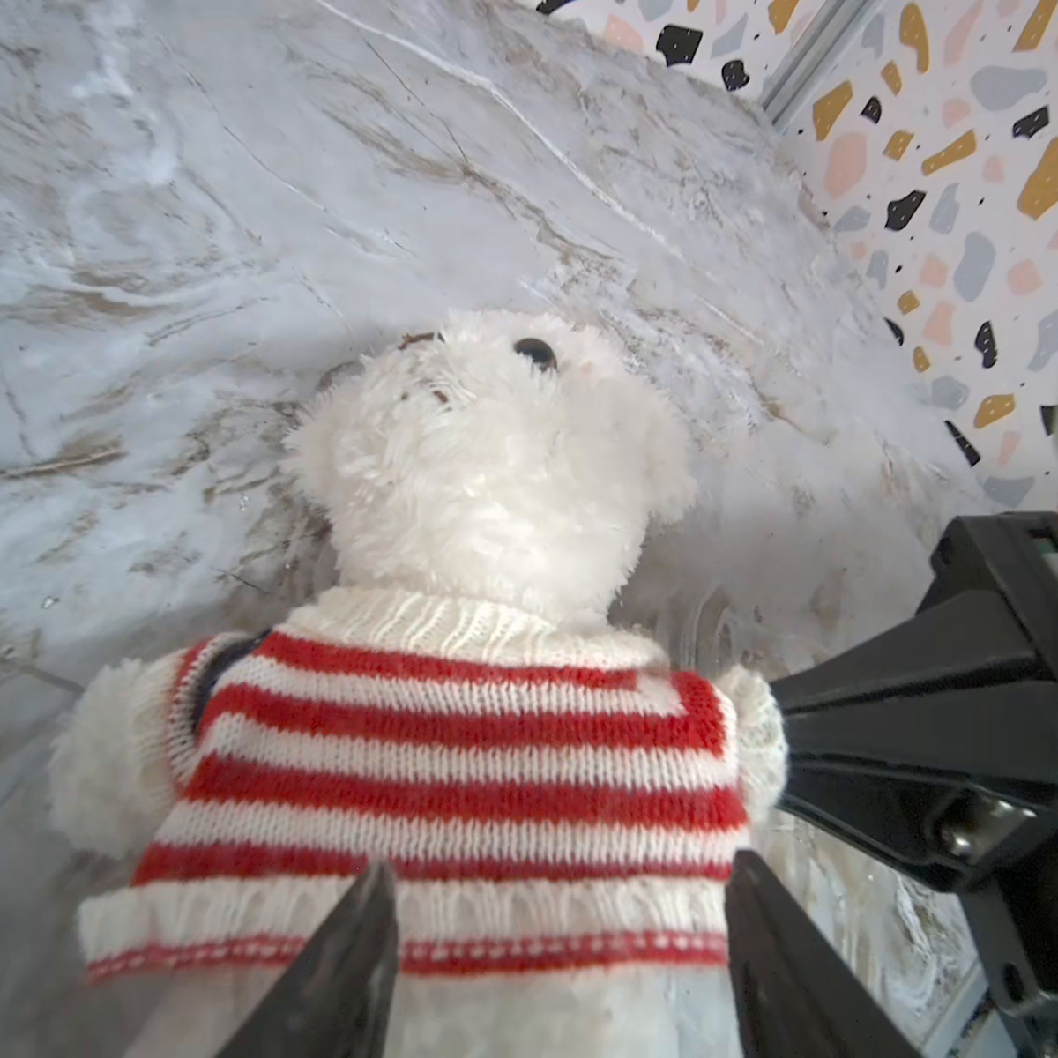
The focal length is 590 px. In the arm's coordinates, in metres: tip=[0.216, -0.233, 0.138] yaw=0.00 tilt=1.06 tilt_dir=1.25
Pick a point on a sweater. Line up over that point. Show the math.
Sweater: pixel (458, 761)
Spot straight below the gripper: (471, 905)
Error right in the image ≈ -0.004 m
Error up in the image ≈ 0.027 m
Image right, in the arm's axes = (cos(yaw), sin(yaw)) = (cos(0.00), sin(0.00)) = (1.000, 0.000)
Image up, in the arm's axes = (-sin(yaw), cos(yaw)) = (0.000, 1.000)
Move = error right × image right + error up × image up = -0.004 × (1.000, 0.000) + 0.027 × (0.000, 1.000) = (-0.004, 0.027) m
Target = tip + move = (0.216, -0.233) + (-0.004, 0.027) = (0.212, -0.206) m
Length of the move = √((-0.004)² + 0.027²) = 0.027 m
Lined up already (within 0.02 m)? 0.027 ≥ 0.02, so no
